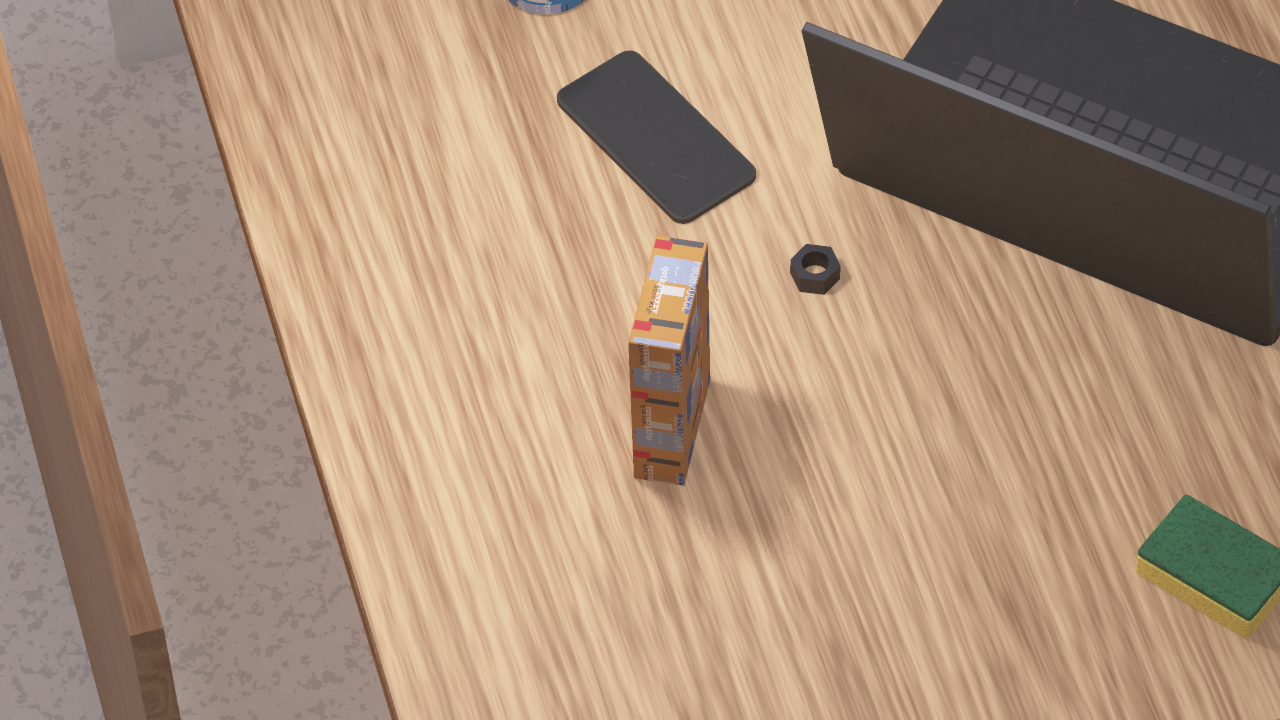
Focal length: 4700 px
**Question:** How far back from the lens is the box at (670, 360)?
**Answer:** Around 3.22 m

**Question:** How far back from the lens is the spot at pixel (974, 173)?
**Answer:** Around 3.38 m

**Question:** How far back from the lens is the nut at (815, 259)?
**Answer:** Around 3.45 m

**Question:** How far back from the lens is the phone at (656, 136)?
**Answer:** Around 3.52 m

**Question:** How far back from the lens is the spot at pixel (758, 582)?
**Answer:** Around 3.29 m

**Question:** How far back from the lens is the sponge at (1213, 565)?
**Answer:** Around 3.26 m

**Question:** The spot at pixel (811, 123): more than 5 m from the lens or not?
**Answer:** No

